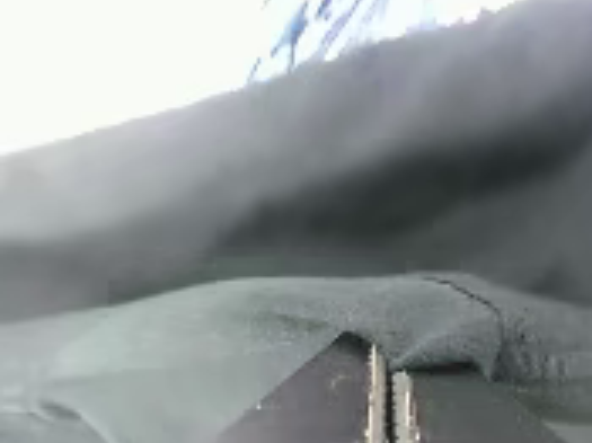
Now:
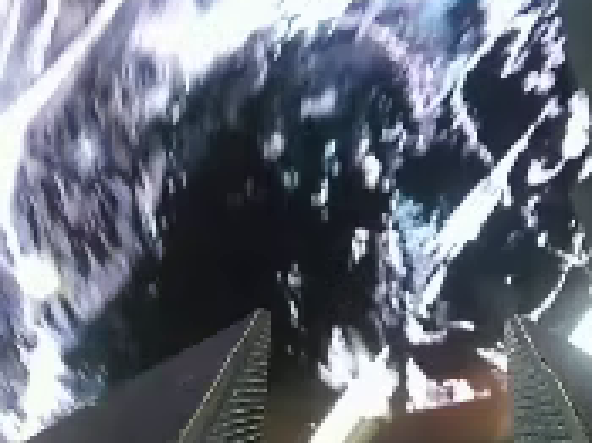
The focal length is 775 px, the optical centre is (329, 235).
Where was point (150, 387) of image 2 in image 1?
on the gripper
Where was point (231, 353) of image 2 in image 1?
on the gripper
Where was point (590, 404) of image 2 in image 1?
on the gripper
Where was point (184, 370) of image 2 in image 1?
on the gripper
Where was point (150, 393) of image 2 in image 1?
on the gripper
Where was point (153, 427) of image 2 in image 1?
on the gripper
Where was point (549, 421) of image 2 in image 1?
on the gripper
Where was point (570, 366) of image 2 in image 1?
on the gripper
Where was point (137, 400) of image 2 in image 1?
on the gripper
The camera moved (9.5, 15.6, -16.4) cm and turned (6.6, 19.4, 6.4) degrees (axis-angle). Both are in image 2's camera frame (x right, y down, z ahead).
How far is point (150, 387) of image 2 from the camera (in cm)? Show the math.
Same point in image 1: it moves with the camera, so can't triangulate
Depth by eye: about 13.1 cm
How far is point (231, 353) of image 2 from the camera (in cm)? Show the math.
Same point in image 1: it moves with the camera, so can't triangulate
Depth by eye: about 14.9 cm
